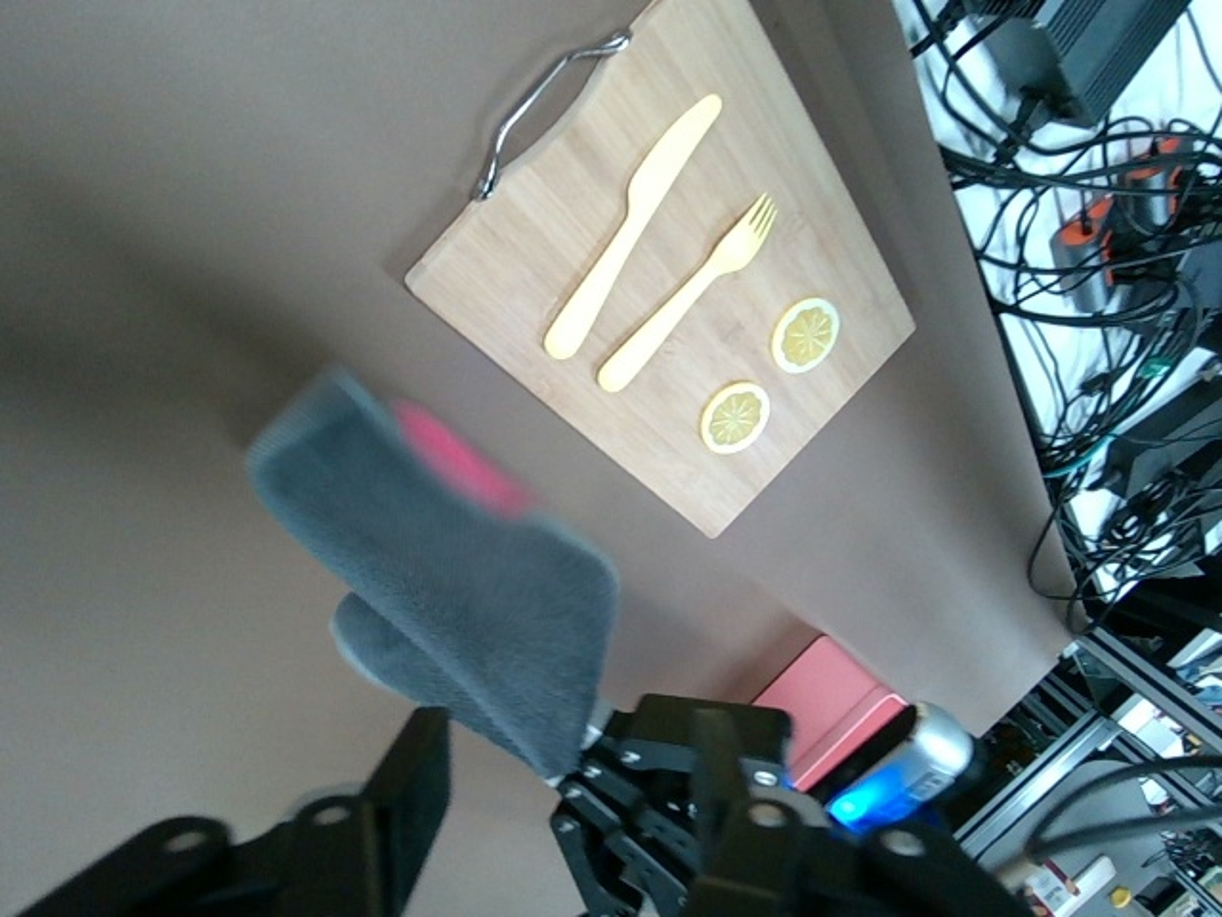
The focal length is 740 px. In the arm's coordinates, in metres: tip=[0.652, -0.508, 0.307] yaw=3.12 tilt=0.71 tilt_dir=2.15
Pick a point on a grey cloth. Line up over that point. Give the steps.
Grey cloth: pixel (499, 602)
Going straight down, the gripper lands at: (336, 269)
Error right in the image: about 0.021 m
Error up in the image: about -0.109 m
Image right, in the arm's axes = (cos(yaw), sin(yaw)) = (cos(3.12), sin(3.12)) = (-1.000, 0.022)
Image up, in the arm's axes = (-sin(yaw), cos(yaw)) = (-0.022, -1.000)
Move = error right * image right + error up * image up = 0.021 * (-1.000, 0.022) + (-0.109) * (-0.022, -1.000) = (-0.019, 0.109) m
New position = tip + move = (0.652, -0.508) + (-0.019, 0.109) = (0.633, -0.399) m
Distance to move = sqrt((-0.019)^2 + 0.109^2) = 0.111 m
Already lined up (within 0.02 m)? 0.111 >= 0.02, so no
